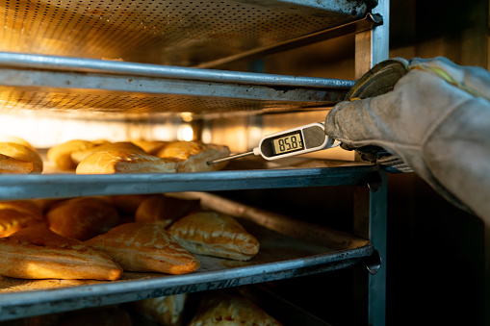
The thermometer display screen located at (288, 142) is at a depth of 18 in.
